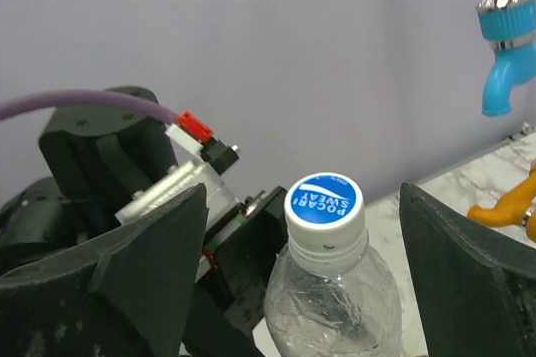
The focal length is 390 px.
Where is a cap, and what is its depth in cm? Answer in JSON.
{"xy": [324, 203], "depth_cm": 14.0}
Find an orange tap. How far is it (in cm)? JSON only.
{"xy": [508, 213], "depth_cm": 36.6}
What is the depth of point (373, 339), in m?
0.16
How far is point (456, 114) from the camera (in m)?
0.80
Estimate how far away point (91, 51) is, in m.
0.49
